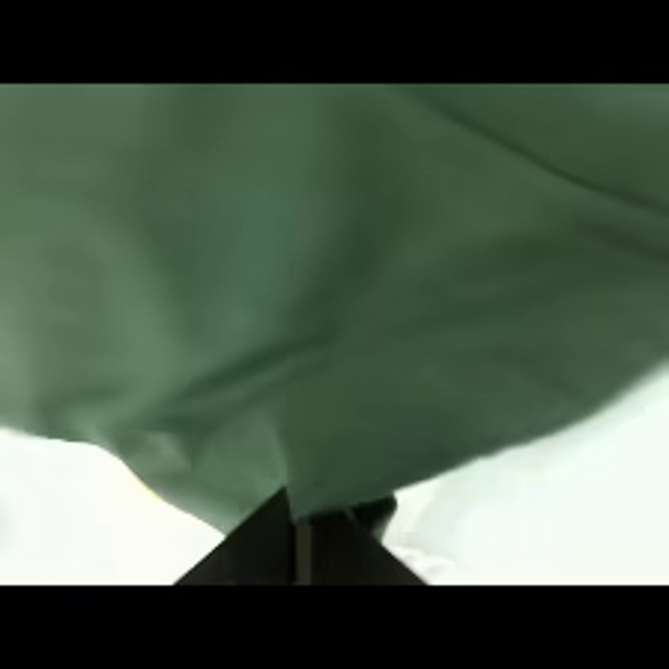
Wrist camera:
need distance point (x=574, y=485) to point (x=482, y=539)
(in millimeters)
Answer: 41 mm
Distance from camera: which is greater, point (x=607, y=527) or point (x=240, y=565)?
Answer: point (x=607, y=527)
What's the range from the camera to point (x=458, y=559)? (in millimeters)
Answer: 232 mm
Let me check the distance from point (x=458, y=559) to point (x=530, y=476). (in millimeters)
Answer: 49 mm
